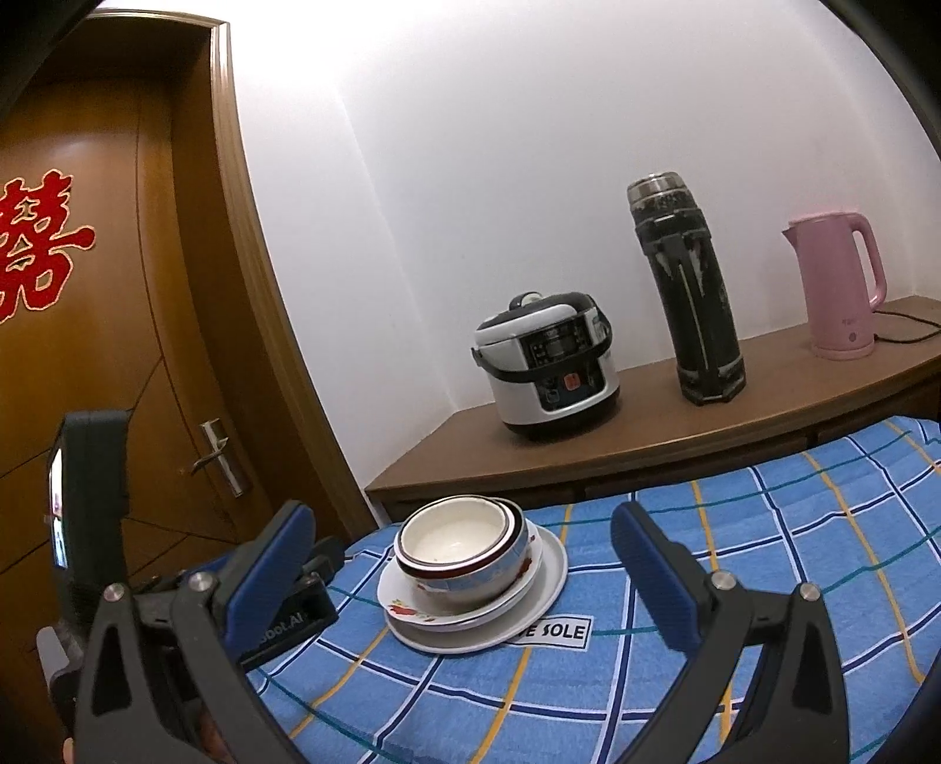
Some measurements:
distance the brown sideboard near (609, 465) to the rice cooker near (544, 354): 179 mm
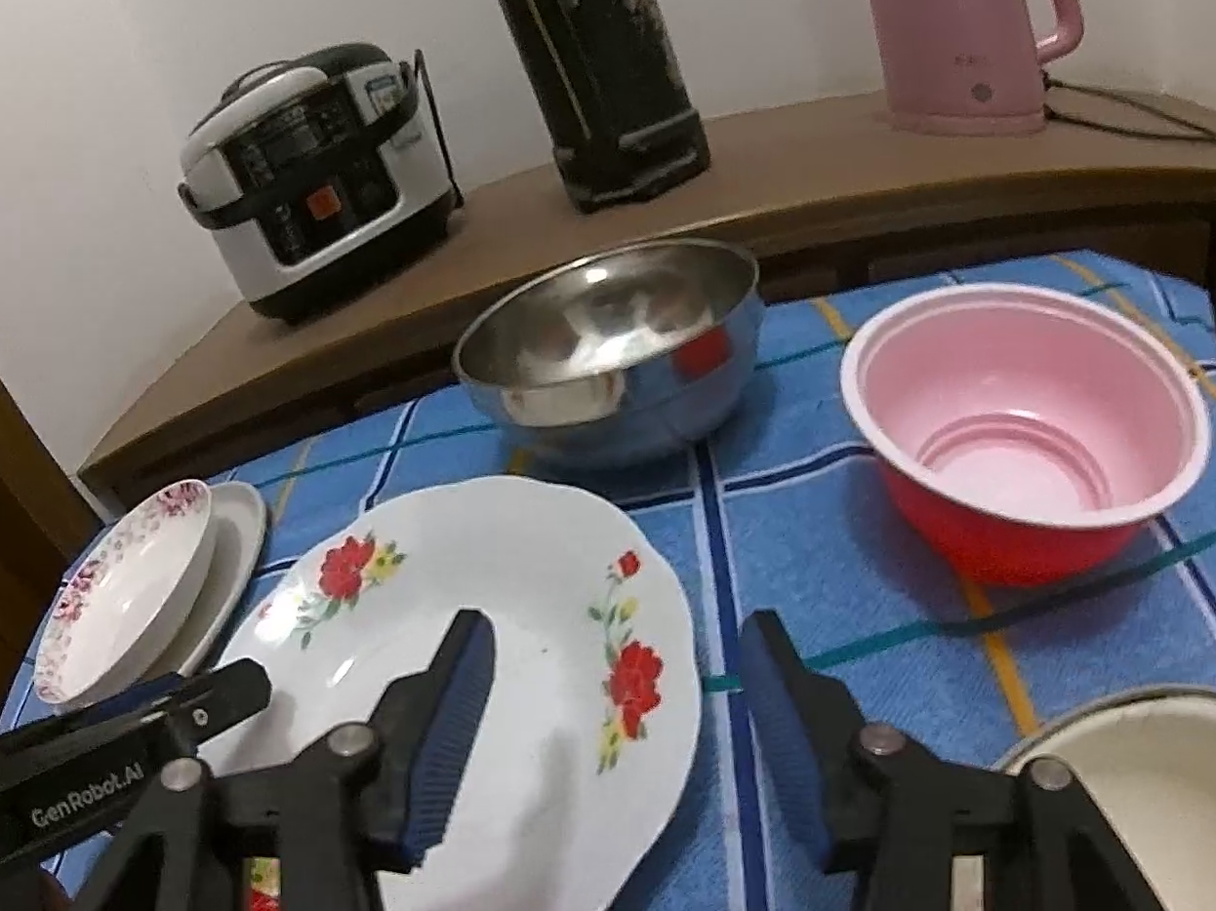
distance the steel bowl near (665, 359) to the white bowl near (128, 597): 368 mm
